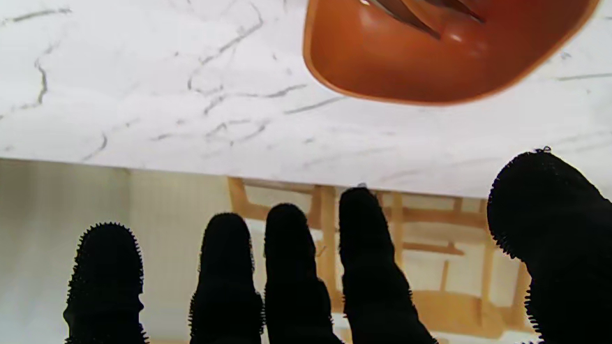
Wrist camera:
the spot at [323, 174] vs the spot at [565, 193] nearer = The spot at [565, 193].
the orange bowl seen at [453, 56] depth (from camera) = 17cm.
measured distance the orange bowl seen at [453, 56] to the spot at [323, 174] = 26cm.
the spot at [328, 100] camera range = 27cm.
